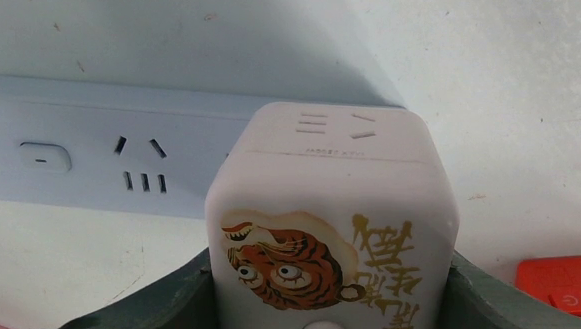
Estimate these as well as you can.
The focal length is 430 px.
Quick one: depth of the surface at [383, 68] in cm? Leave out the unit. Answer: 15.9
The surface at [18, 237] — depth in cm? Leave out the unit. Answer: 22.5
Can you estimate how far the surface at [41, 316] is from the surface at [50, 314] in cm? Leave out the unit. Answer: 0.6
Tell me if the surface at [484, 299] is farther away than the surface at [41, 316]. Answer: No
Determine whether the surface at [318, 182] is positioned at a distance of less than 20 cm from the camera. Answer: Yes
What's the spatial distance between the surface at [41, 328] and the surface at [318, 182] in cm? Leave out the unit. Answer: 23.8
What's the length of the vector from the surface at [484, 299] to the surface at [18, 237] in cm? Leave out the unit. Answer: 22.4
